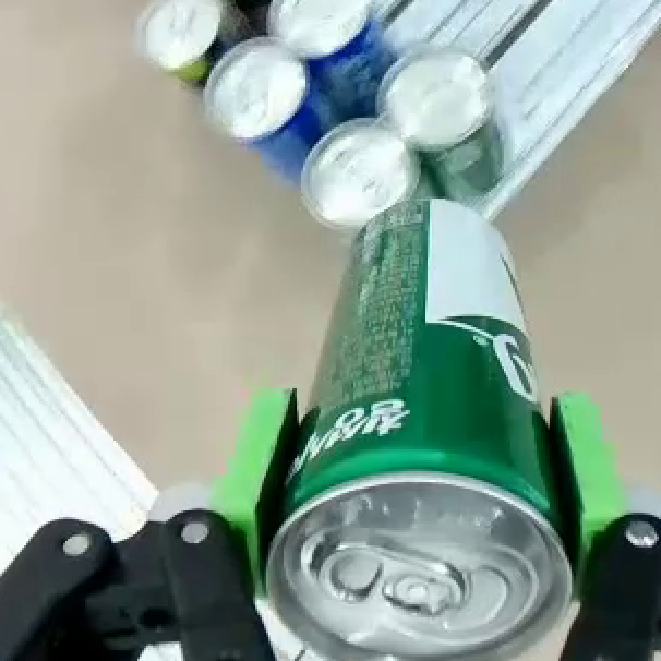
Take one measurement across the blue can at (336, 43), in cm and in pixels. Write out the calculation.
Actual size ≈ 4.3 cm
Endpoints: (309, 67), (373, 12)
Size in the image = √((373 - 309)² + (67 - 12)²) = 84 px
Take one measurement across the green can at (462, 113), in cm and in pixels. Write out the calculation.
Actual size ≈ 4.4 cm
Endpoints: (416, 148), (491, 92)
Size in the image = √((491 - 416)² + (148 - 92)²) = 94 px
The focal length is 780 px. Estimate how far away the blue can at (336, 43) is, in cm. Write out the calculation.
Depth = focal length × actual size / size in the image = 780 × 4.3 / 84 = 39.9 cm
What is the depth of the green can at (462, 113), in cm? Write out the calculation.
Depth = focal length × actual size / size in the image = 780 × 4.4 / 94 = 36.5 cm
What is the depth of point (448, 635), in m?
0.110
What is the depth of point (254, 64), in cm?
38.3
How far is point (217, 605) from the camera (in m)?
0.087
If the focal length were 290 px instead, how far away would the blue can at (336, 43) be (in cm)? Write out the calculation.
Depth = focal length × actual size / size in the image = 290 × 4.3 / 84 = 14.8 cm
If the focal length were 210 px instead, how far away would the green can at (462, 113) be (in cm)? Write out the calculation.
Depth = focal length × actual size / size in the image = 210 × 4.4 / 94 = 9.8 cm
